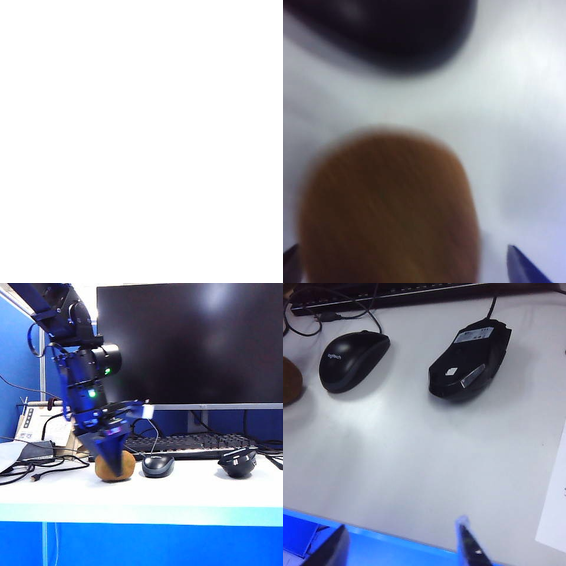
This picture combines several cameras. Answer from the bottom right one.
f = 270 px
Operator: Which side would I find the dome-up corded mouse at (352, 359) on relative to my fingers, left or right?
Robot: Pretty sure it's left.
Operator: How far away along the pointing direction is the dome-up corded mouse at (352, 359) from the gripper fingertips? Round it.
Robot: Approx. 24 centimeters.
